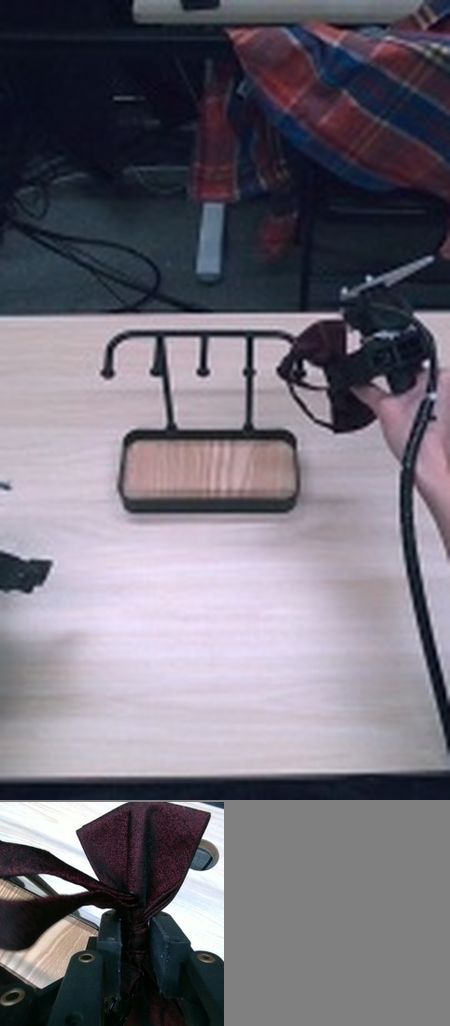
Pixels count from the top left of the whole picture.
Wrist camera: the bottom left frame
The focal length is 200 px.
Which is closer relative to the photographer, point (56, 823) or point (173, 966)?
point (173, 966)

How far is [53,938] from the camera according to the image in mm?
246

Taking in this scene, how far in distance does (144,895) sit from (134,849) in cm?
2.1

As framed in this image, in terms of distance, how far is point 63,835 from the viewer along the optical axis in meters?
0.30

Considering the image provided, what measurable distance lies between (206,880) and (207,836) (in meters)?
0.07

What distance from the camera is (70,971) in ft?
0.21

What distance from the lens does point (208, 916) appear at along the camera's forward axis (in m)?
0.24

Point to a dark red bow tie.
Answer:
(147, 853)

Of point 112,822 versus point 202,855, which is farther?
point 202,855

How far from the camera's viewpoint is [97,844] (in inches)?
3.53

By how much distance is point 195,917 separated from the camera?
240 millimetres

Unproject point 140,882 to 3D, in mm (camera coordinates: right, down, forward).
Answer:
(13, -14, 89)

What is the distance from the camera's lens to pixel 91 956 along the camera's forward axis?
0.07 metres

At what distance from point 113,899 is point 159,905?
0.02 m

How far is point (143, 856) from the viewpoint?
86 millimetres

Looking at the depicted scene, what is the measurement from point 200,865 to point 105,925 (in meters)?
0.22

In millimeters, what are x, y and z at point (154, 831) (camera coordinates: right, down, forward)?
(18, -35, 85)

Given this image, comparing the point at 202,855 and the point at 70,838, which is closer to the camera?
the point at 202,855
